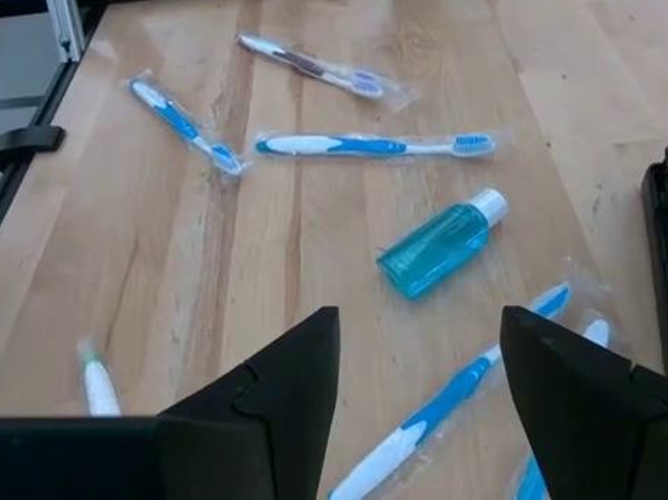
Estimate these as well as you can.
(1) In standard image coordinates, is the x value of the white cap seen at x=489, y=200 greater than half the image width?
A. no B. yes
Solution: B
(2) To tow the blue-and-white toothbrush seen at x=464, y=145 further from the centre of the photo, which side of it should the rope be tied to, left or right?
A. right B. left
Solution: A
